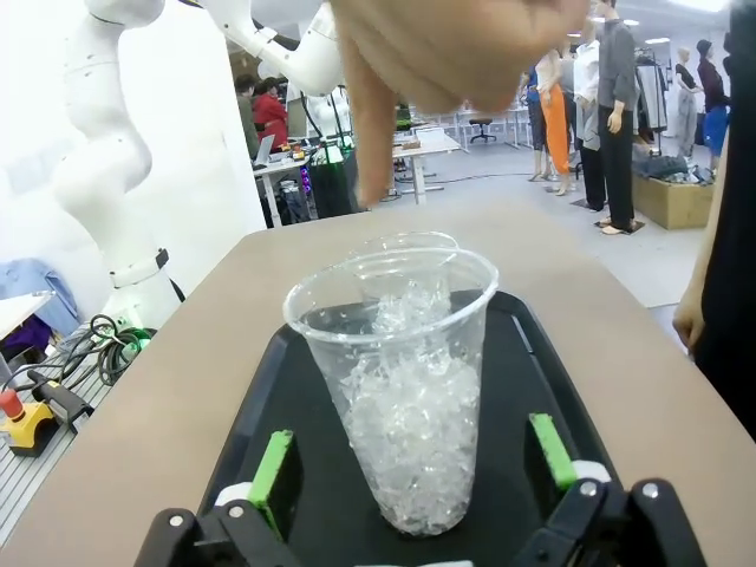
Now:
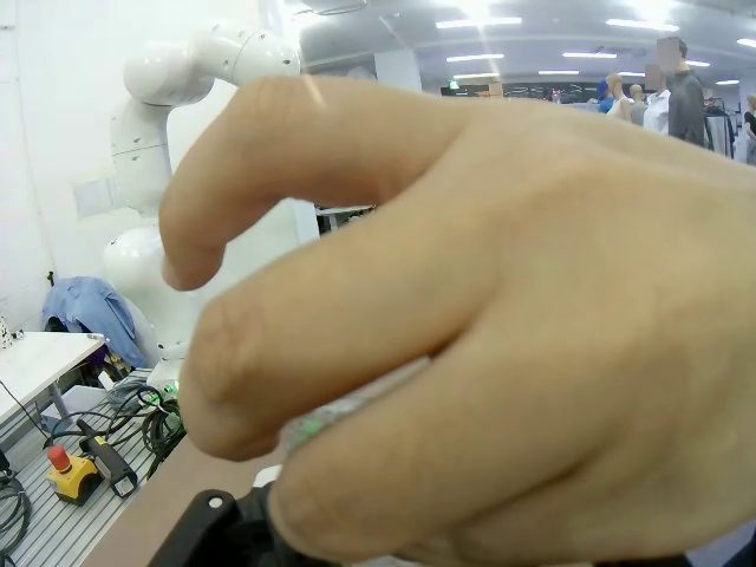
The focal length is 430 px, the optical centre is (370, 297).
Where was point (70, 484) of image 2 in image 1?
[24, 432]
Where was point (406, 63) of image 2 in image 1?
hidden
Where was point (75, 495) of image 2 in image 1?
[30, 444]
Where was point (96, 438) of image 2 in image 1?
[49, 383]
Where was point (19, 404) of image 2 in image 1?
out of view
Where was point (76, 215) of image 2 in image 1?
[11, 195]
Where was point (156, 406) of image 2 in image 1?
[111, 338]
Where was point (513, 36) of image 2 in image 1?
out of view
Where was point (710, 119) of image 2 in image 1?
[641, 69]
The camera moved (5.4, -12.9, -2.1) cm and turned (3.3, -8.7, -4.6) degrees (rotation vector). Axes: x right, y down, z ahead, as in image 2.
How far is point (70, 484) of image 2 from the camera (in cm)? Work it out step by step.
Same point in image 1: (24, 432)
Lens distortion: too large to triangulate
Estimated depth ~ 56.6 cm
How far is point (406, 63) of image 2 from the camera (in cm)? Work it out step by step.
Same point in image 1: hidden, so can't triangulate
Estimated depth ~ 482.9 cm
